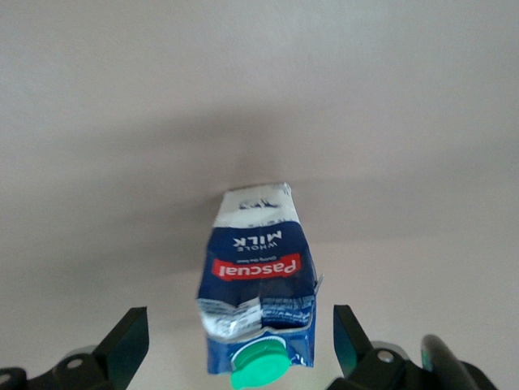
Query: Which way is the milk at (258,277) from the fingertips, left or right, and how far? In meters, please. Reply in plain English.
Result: The side-to-side move that centers the gripper on the milk at (258,277) is 0.009 m to the right.
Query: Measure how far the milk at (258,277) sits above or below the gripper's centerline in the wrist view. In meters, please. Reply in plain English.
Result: To line the gripper up with the milk at (258,277) in its own frame, it must move 0.014 m up.
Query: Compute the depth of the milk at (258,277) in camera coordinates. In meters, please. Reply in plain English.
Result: The milk at (258,277) lies at roughly 0.172 m from the camera.
